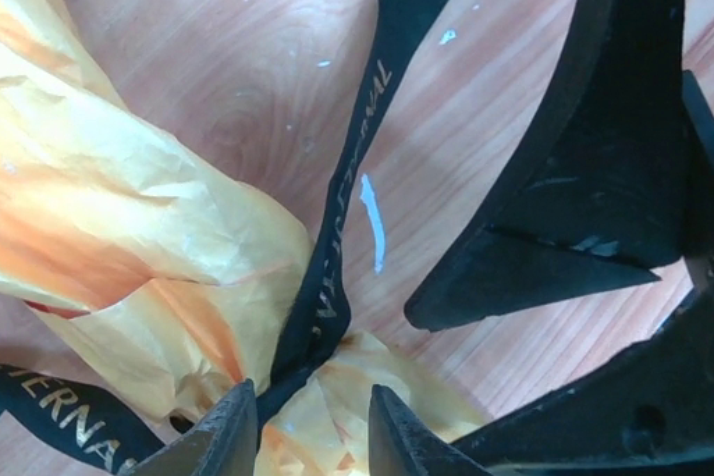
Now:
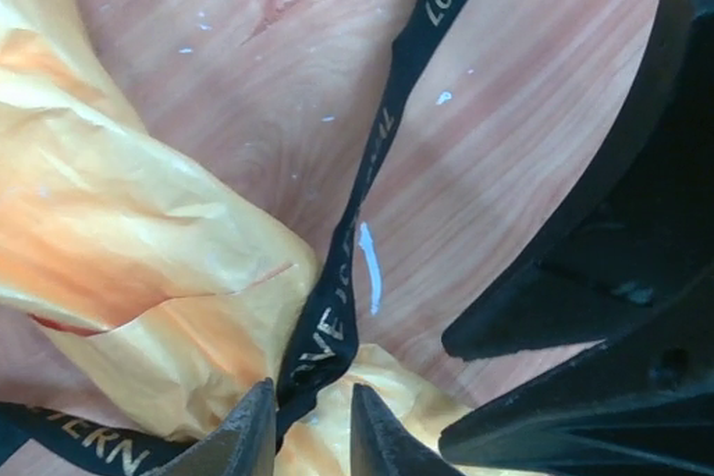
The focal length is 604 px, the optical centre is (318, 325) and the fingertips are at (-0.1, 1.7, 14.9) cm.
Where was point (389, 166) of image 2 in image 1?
[391, 113]
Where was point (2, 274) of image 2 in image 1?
out of view
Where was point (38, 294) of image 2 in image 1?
[13, 274]
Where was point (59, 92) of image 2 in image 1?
[15, 58]
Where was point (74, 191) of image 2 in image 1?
[41, 166]
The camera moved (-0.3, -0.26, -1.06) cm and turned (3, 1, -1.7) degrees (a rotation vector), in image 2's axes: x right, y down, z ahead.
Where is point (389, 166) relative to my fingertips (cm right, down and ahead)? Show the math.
Same point in image 1: (391, 113)
Lens distortion: small
With the camera's turn undone = (391, 113) rotated by (-3, -1, 1.7) degrees = (385, 150)
Disparity in y = 150 - 166 = -16 px
Pixels from centre = 150 - 325 = -175 px
Depth = (focal length * move down - pixels from centre * move ahead) / disparity = (604 * (-0.26) - (-175) * (-1.06)) / (-16) = (-157.04 - 185.5) / (-16) = -342.54 / (-16) = 21.4 cm
Right of the camera = (x - centre x) * depth / focal length = (389 - 318) * 21.4 / 604 = 2.5 cm
Down from the camera = (y - centre y) * depth / focal length = (166 - 325) * 21.4 / 604 = -5.6 cm
From the fingertips = (right, down, depth) - fingertips = (2.5, -5.6, 21.4) - (-0.1, 1.7, 14.9) = (2.6, -7.3, 6.5) cm
Between the fingers? no
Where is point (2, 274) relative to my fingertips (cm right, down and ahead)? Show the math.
Same point in image 1: out of view, so can't triangulate
Depth by eye ≈ 15.1 cm
Right of the camera = (x - centre x) * depth / focal length = (2 - 318) * 15.1 / 604 = -7.9 cm
Down from the camera = (y - centre y) * depth / focal length = (274 - 325) * 15.1 / 604 = -1.3 cm
From the fingertips = (right, down, depth) - fingertips = (-7.9, -1.3, 15.1) - (-0.1, 1.7, 14.9) = (-7.8, -3.0, 0.2) cm
Between the fingers? no
